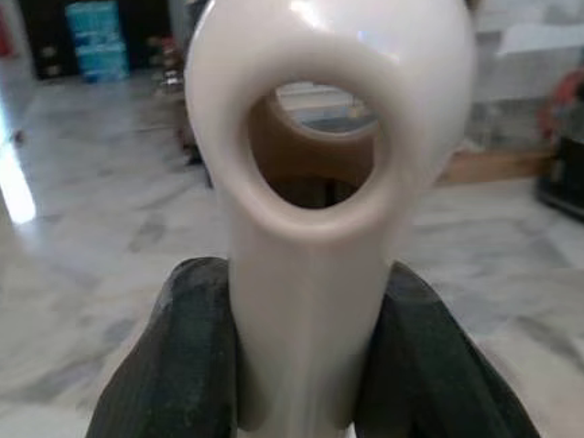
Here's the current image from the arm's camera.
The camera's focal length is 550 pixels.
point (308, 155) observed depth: 71mm
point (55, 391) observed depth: 1072mm
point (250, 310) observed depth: 72mm
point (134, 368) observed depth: 66mm
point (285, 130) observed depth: 69mm
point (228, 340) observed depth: 72mm
